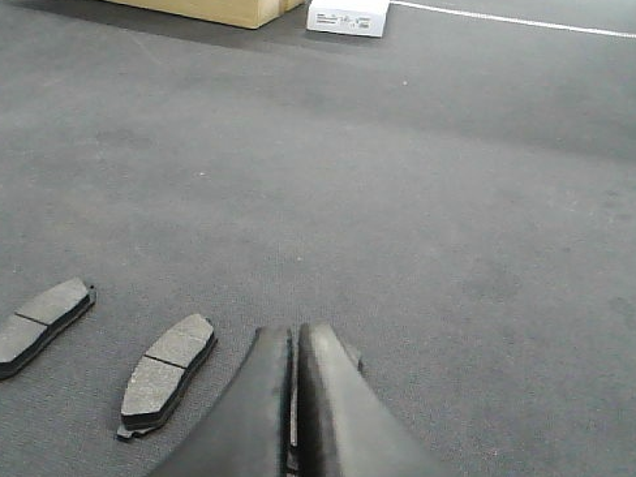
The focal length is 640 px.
point (516, 181) depth: 73.6 centimeters.
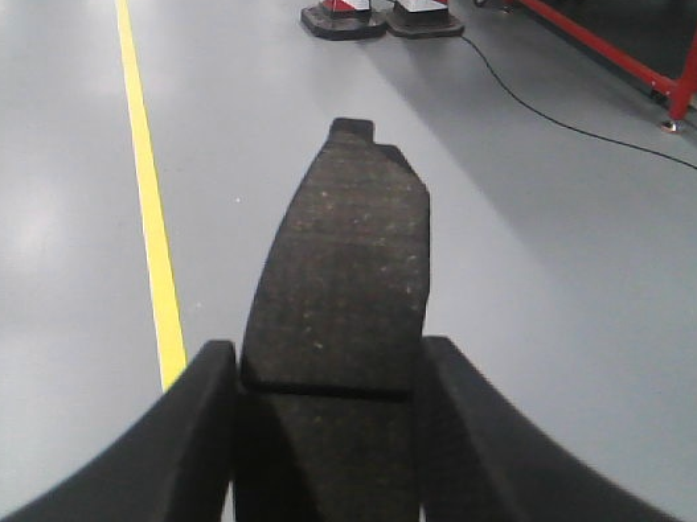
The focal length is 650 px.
point (351, 366) depth: 12.1 centimeters.
